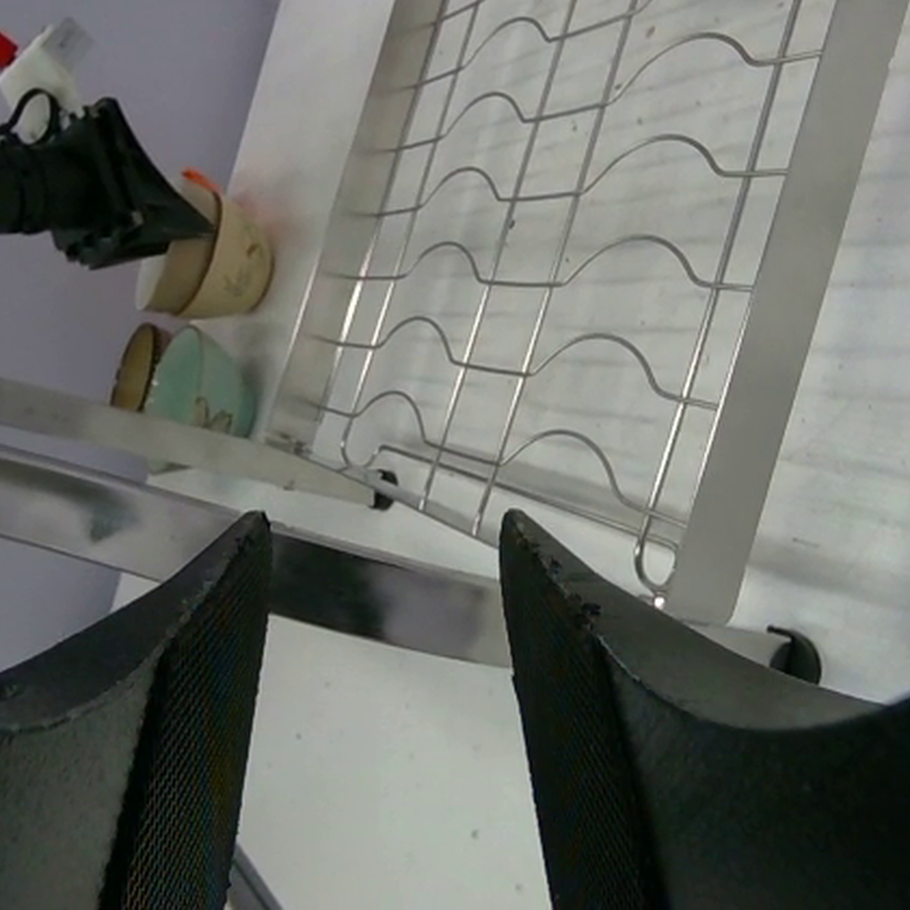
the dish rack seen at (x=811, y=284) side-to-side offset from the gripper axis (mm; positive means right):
119
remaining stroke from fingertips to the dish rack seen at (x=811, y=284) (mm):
97
